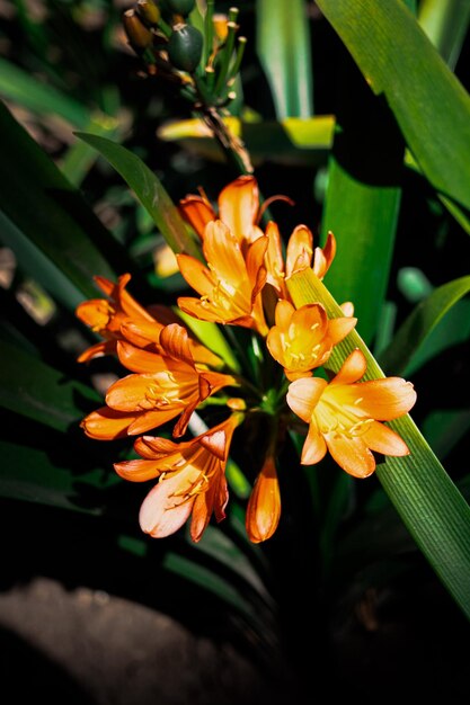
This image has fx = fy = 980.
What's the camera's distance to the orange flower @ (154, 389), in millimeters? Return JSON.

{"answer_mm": 463}

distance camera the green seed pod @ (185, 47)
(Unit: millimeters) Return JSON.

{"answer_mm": 471}

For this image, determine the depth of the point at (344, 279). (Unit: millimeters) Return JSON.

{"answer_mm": 562}

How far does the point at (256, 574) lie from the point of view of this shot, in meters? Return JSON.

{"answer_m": 0.662}

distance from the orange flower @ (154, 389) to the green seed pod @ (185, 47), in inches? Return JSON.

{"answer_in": 6.5}

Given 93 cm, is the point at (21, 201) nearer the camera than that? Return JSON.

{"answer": true}

